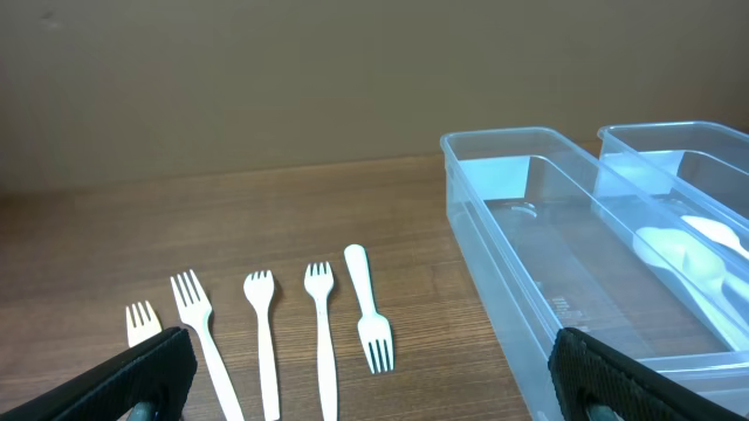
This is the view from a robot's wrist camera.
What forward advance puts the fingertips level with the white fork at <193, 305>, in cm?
20.9 cm.

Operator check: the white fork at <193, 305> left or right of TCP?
Left.

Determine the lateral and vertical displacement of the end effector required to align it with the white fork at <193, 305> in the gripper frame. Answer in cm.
17.0 cm left, 16.3 cm down.

